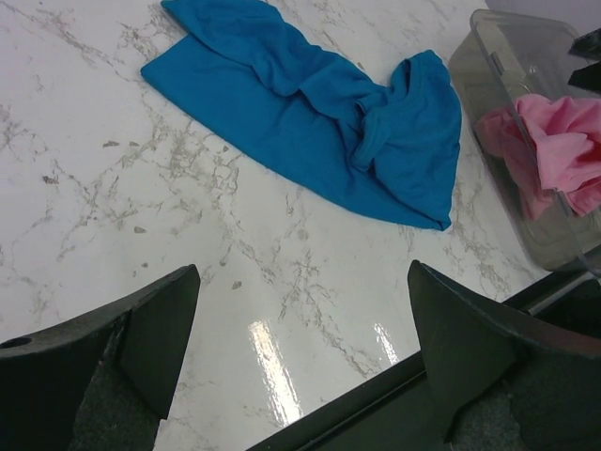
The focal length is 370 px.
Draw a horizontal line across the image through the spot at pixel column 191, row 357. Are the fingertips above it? Yes
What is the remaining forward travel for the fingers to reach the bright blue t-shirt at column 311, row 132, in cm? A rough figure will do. Approx. 30 cm
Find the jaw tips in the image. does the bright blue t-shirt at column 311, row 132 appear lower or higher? Higher
